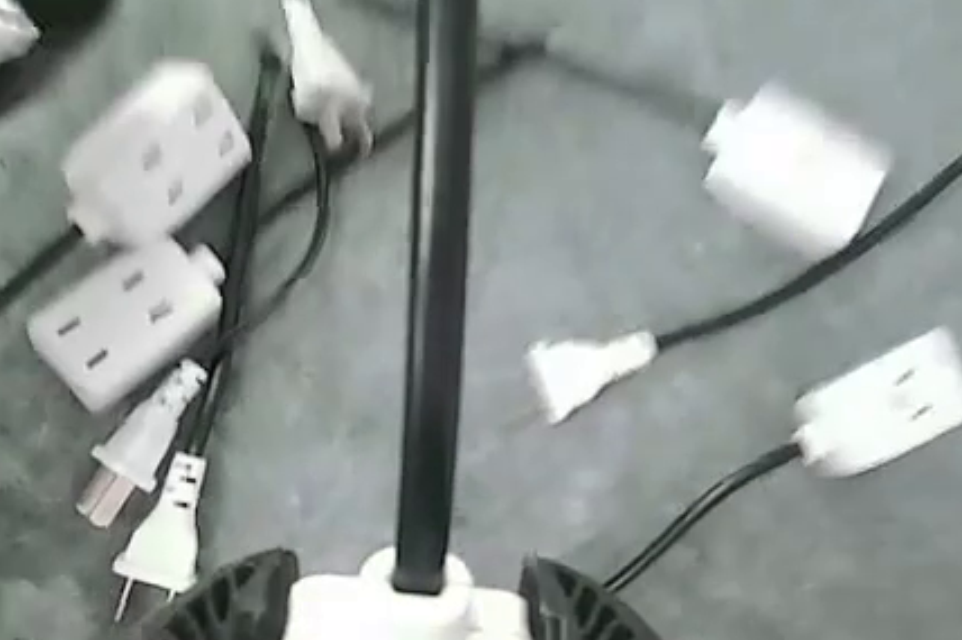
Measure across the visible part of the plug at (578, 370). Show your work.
True size ≈ 4.4 cm
Endpoints: (536, 387), (655, 340)
Size in pixels = √((655 - 536)² + (387 - 340)²) = 128 px
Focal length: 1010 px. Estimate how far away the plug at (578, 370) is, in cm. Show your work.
Distance = focal length · true size / size in pixels = 1010 · 4.4 / 128 = 34.7 cm
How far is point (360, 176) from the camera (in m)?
0.324
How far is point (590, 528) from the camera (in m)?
0.322
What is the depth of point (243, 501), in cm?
30.7
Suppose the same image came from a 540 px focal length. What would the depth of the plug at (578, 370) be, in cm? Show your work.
Distance = focal length · true size / size in pixels = 540 · 4.4 / 128 = 18.6 cm
